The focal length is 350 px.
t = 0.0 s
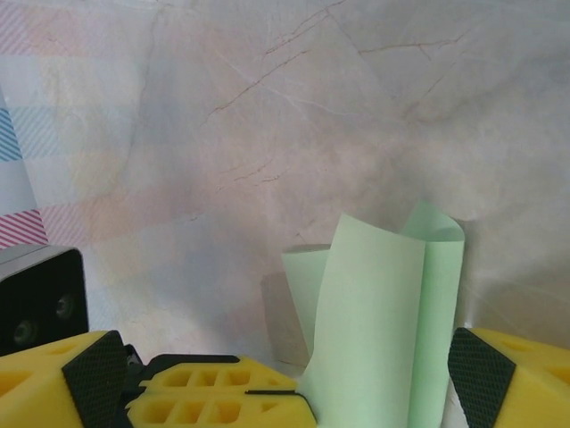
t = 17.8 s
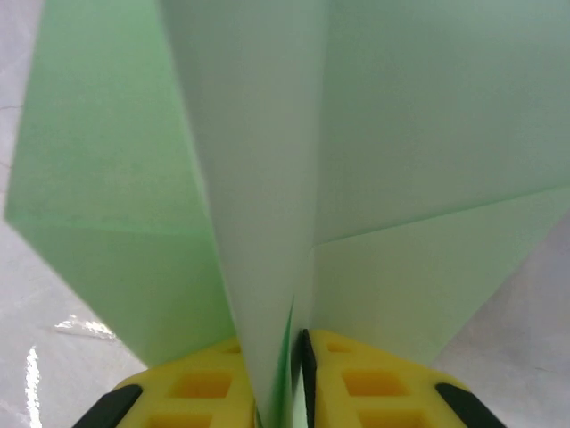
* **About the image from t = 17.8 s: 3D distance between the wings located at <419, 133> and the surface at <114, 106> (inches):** 2.8
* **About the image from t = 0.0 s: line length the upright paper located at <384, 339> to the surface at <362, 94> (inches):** 2.8
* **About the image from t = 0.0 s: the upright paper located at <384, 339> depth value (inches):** 3.8
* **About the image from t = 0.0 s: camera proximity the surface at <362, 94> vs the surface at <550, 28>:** surface at <550, 28>
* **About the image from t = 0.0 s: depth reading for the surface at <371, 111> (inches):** 4.0
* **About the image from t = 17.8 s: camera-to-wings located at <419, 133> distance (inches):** 2.9
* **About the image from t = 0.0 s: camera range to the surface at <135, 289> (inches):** 11.9
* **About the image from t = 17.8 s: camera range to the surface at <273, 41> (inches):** 2.9
